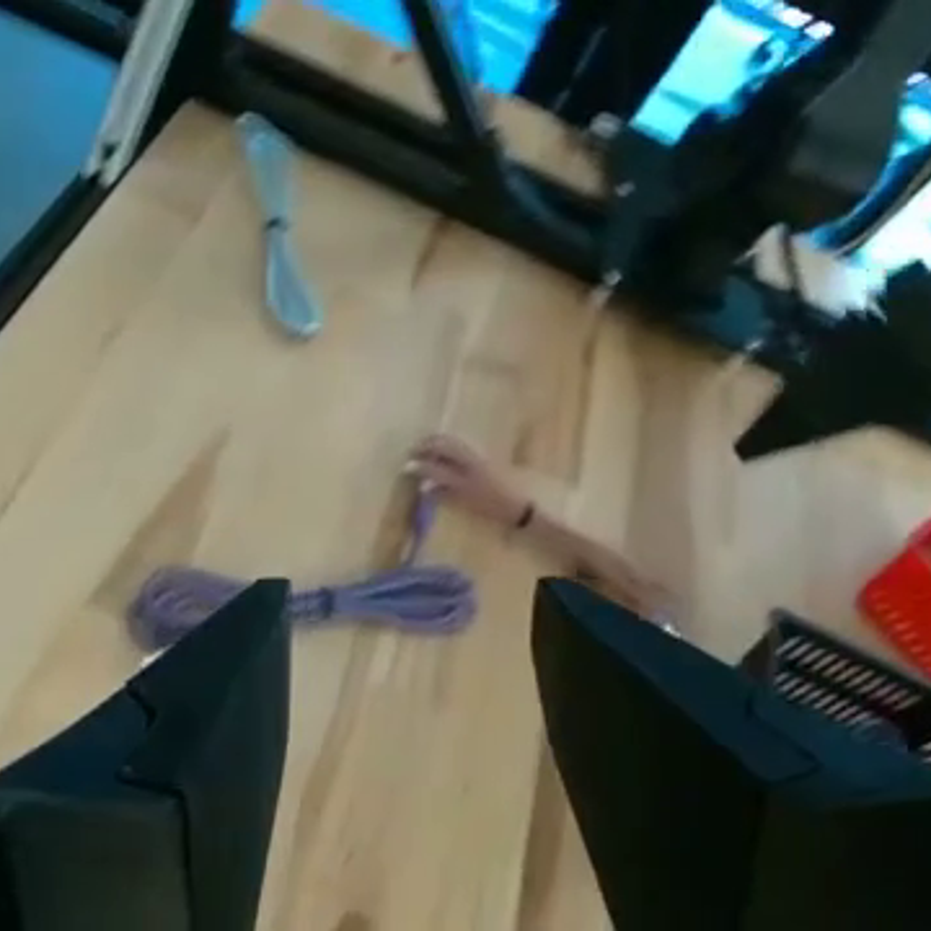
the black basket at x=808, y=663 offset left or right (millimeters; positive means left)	-221
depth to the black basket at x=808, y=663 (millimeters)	416
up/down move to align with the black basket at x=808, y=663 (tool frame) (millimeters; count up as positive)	-183
